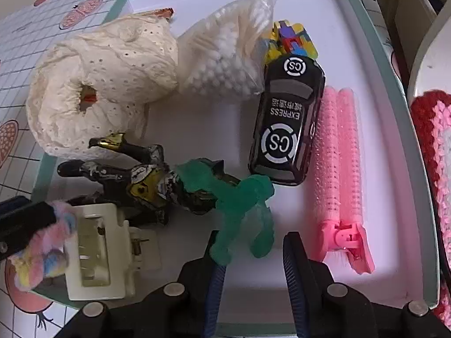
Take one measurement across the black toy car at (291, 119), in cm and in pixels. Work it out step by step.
Real span ≈ 3.0 cm
Edges: (257, 113), (315, 124)
Span in the image = √((315 − 257)² + (124 − 113)²) = 59 px
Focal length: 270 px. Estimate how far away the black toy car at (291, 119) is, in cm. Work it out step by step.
Depth = focal length × real span / span in the image = 270 × 3.0 / 59 = 13.7 cm
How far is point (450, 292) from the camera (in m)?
0.125
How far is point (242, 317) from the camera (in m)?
0.126
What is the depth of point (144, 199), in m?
0.128
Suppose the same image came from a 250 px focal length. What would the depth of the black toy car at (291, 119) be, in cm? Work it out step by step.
Depth = focal length × real span / span in the image = 250 × 3.0 / 59 = 12.7 cm
